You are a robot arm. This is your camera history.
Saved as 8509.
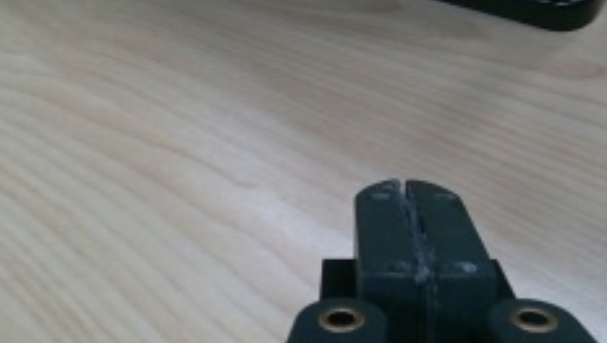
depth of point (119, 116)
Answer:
24.7 centimeters
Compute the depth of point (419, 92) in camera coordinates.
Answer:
20.5 centimeters
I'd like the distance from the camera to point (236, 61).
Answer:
24.2 centimeters
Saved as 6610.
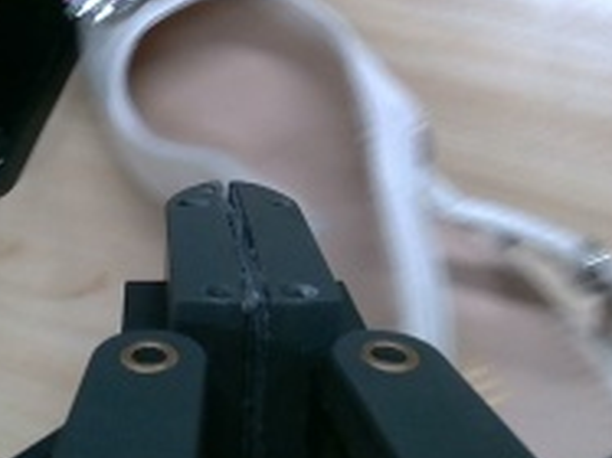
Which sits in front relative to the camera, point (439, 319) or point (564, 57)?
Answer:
Point (439, 319)
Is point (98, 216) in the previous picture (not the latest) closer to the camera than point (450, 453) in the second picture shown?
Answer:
No
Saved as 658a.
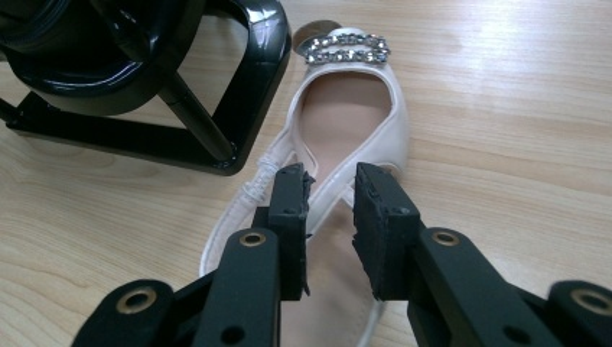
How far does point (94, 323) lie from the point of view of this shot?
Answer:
5.1 centimeters
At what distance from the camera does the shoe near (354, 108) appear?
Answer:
20.9 centimeters
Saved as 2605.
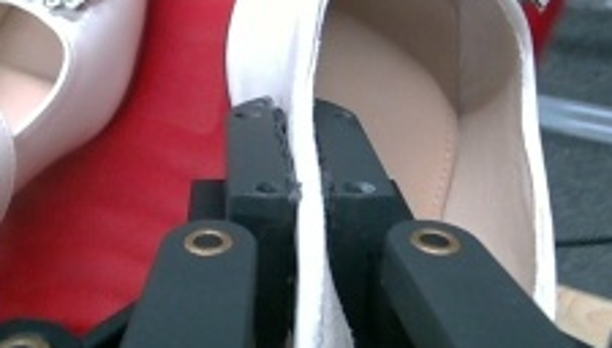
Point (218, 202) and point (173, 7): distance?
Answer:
16.5 centimeters
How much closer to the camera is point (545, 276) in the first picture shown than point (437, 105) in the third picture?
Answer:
6.8 centimeters
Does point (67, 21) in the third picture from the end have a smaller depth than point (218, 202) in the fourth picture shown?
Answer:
No
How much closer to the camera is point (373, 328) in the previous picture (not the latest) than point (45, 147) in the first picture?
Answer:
8.3 centimeters
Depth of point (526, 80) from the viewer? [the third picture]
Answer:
22.1 centimeters
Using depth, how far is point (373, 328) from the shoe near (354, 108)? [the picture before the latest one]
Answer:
13.3 centimeters
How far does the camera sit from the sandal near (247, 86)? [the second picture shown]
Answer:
23.1 centimeters
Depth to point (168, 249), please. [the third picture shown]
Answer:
21.8 centimeters
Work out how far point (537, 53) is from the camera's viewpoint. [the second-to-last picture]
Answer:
23.0 centimeters
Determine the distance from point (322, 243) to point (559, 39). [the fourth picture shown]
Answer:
159.7 centimeters
